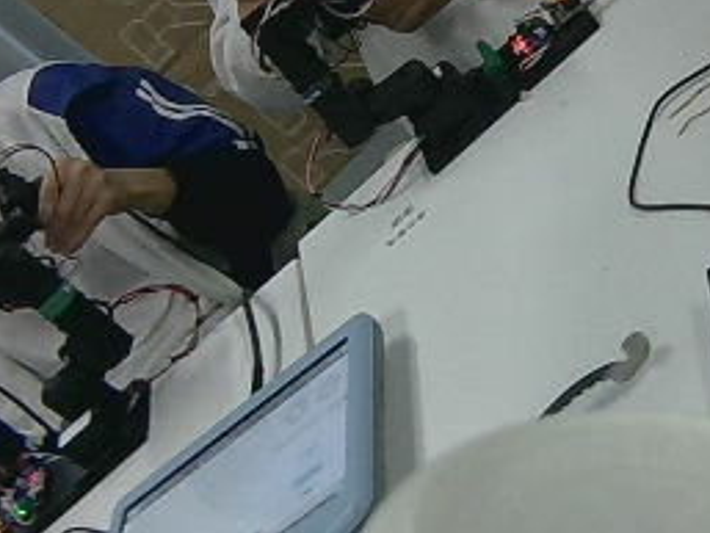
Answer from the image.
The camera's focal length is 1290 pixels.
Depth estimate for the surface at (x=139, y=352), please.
128 cm

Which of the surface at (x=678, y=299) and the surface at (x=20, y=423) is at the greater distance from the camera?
the surface at (x=20, y=423)

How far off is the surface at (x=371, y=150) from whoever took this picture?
128 cm

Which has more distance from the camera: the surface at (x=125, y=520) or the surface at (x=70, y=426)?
the surface at (x=70, y=426)

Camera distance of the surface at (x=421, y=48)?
136 cm

